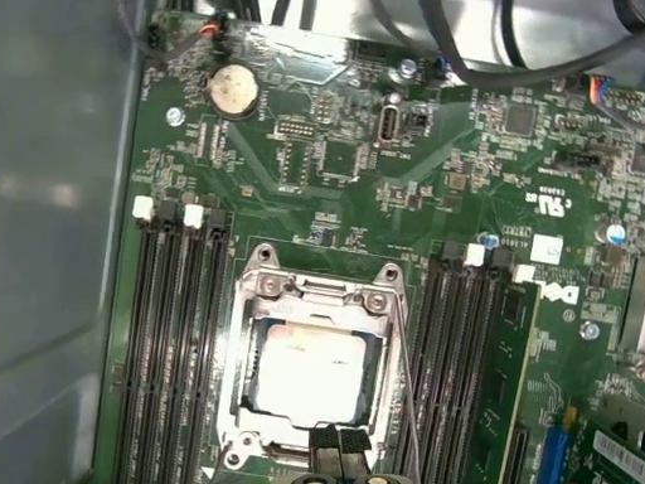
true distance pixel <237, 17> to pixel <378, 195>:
10.2 centimeters
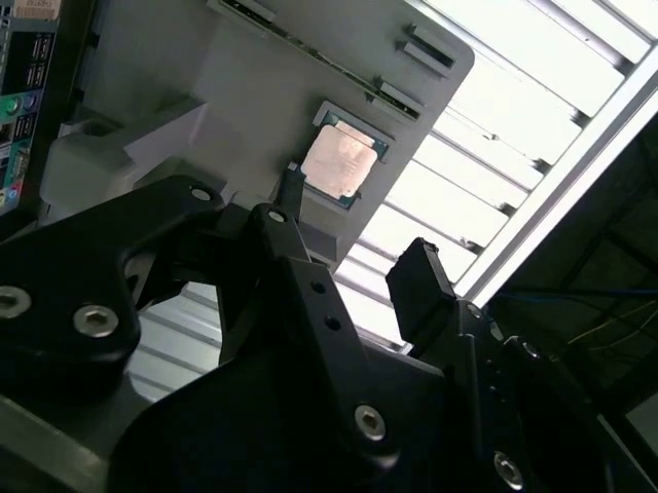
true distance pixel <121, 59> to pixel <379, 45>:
16.8 centimeters
